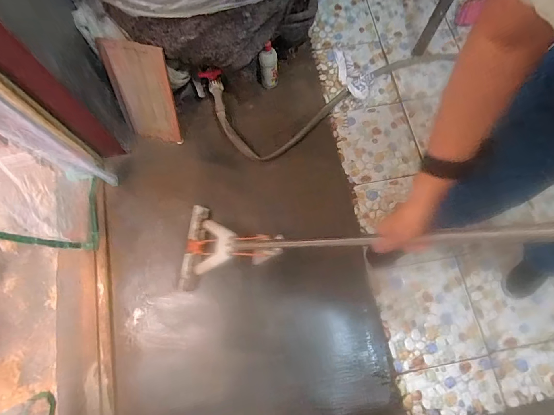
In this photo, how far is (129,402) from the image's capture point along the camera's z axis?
0.864 m

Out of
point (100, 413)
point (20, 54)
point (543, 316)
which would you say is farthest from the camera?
point (543, 316)

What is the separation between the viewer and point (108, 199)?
1.073m

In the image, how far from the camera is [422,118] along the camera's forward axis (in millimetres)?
1174

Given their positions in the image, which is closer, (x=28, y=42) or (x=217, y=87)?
(x=28, y=42)

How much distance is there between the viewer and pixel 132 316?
3.141 feet

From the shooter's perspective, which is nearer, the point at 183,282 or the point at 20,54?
the point at 20,54

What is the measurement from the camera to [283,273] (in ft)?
3.243

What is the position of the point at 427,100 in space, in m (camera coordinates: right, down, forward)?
(0.565, -0.400, 1.197)

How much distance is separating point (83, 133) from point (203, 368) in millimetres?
781

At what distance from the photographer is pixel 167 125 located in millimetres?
1104

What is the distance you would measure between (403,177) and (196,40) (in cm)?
76.9

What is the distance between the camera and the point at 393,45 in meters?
1.293

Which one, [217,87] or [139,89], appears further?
[217,87]

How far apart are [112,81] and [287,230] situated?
720 millimetres

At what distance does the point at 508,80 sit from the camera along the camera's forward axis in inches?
13.16

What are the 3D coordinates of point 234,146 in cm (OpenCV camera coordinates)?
(-15.0, -21.7, 113.8)

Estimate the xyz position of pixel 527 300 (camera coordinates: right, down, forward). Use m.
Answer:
(0.760, 0.281, 0.969)

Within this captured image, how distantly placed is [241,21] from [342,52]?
549mm

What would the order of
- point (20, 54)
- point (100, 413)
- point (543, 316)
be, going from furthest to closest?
point (543, 316) → point (100, 413) → point (20, 54)

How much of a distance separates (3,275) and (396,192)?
1302 millimetres

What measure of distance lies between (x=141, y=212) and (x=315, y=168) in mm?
624

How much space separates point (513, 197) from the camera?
1.944 ft
